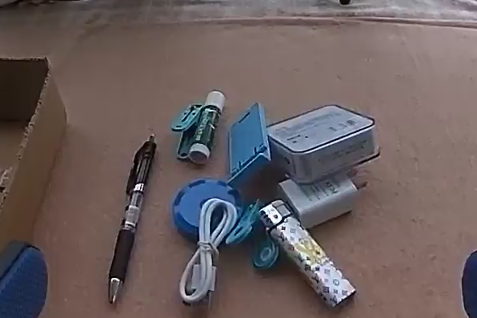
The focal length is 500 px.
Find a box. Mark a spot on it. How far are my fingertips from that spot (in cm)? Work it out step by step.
Where the fingertips would meet: at (255, 239), depth ≈ 12.9 cm
Box: at (322, 142), depth ≈ 33.2 cm
Ahead = object depth - fingertip depth = 33.2 - 12.9 = 20.3 cm
Right of the fingertips ≈ 4.7 cm
Down from the fingertips ≈ -1.0 cm
Straight-line distance = √(ahead² + right² + down²) = √(20.3² + 4.7² + (-1.0)²) = 20.9 cm
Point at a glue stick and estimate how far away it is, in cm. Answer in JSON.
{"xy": [202, 138], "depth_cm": 38.6}
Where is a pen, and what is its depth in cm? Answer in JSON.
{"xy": [145, 153], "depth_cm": 38.0}
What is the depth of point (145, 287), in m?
0.304
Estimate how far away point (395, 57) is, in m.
0.483
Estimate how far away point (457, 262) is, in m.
0.310
